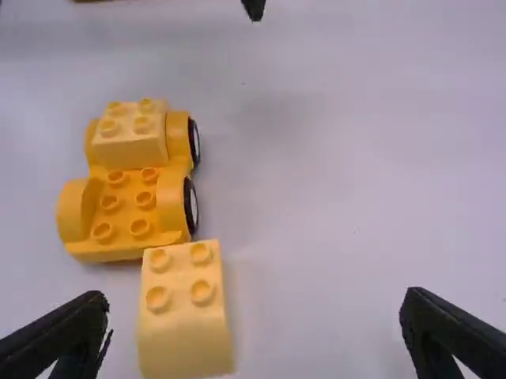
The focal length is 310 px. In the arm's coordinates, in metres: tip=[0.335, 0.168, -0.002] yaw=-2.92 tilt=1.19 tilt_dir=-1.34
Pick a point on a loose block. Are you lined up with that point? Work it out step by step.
Loose block: pixel (186, 324)
Going straight down, the gripper lands at: (258, 346)
Error right in the image ≈ -0.026 m
Error up in the image ≈ 0.003 m
Image right, in the arm's axes = (cos(yaw), sin(yaw)) = (cos(-2.92), sin(-2.92)) = (-0.976, -0.220)
Image up, in the arm's axes = (-sin(yaw), cos(yaw)) = (0.220, -0.976)
Move = error right × image right + error up × image up = -0.026 × (-0.976, -0.220) + 0.003 × (0.220, -0.976) = (0.026, 0.003) m
New position = tip + move = (0.335, 0.168) + (0.026, 0.003) = (0.361, 0.171) m
Distance to move = √(0.026² + 0.003²) = 0.026 m
Lined up (within 0.02 m)? 0.026 ≥ 0.02, so no
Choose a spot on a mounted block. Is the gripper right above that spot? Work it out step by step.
Mounted block: pixel (130, 144)
Going straight down, the gripper lands at: (258, 346)
Error right in the image ≈ -0.061 m
Error up in the image ≈ 0.083 m
Image right, in the arm's axes = (cos(yaw), sin(yaw)) = (cos(-2.92), sin(-2.92)) = (-0.976, -0.220)
Image up, in the arm's axes = (-sin(yaw), cos(yaw)) = (0.220, -0.976)
Move = error right × image right + error up × image up = -0.061 × (-0.976, -0.220) + 0.083 × (0.220, -0.976) = (0.078, -0.068) m
New position = tip + move = (0.335, 0.168) + (0.078, -0.068) = (0.413, 0.100) m
Distance to move = √(0.078² + (-0.068)²) = 0.103 m
Lined up (within 0.02 m)? 0.103 ≥ 0.02, so no
